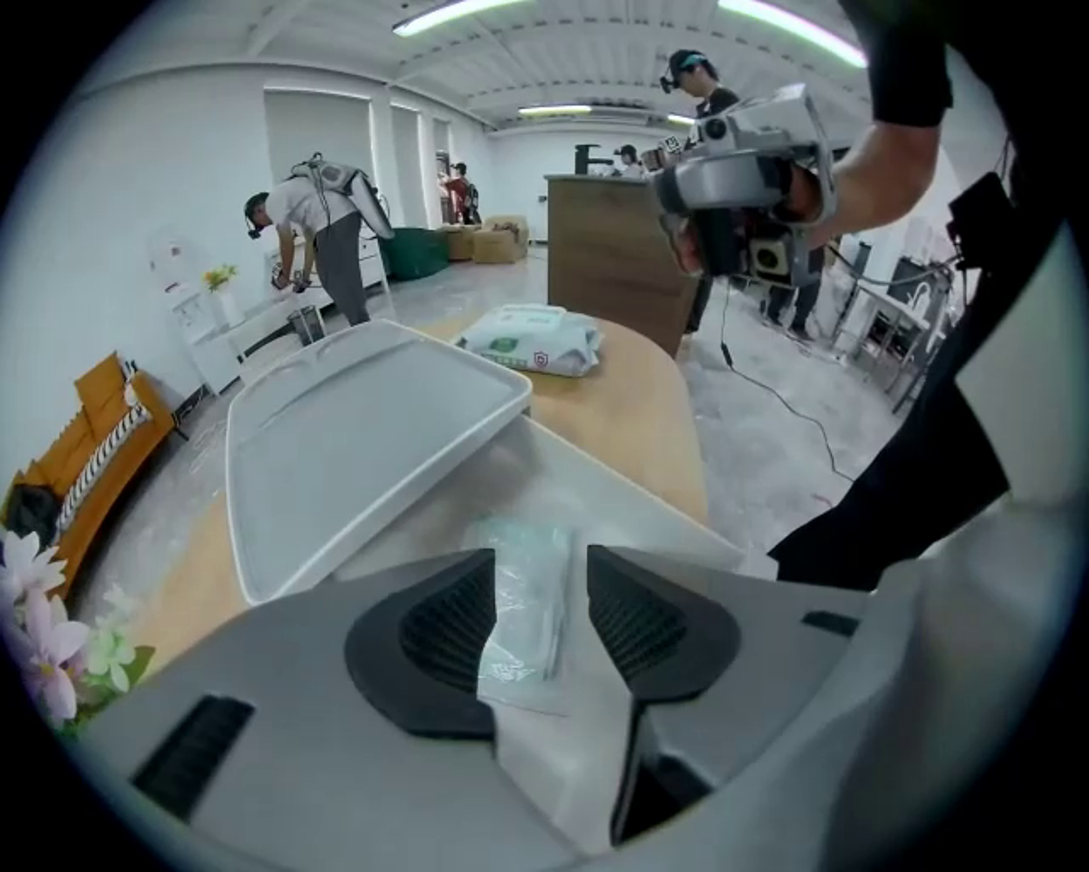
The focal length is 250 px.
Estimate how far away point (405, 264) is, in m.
2.659
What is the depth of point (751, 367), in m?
1.264
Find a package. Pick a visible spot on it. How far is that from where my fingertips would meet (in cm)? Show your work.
Where the fingertips would meet: at (557, 543), depth ≈ 11.0 cm
Package: at (553, 341), depth ≈ 30.7 cm
Ahead = object depth − fingertip depth = 30.7 − 11.0 = 19.7 cm
Right of the fingertips ≈ 0.9 cm
Down from the fingertips ≈ -15.8 cm
Total distance = √(ahead² + right² + down²) = √(19.7² + 0.9² + (-15.8)²) = 25.3 cm
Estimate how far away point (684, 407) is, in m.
0.292
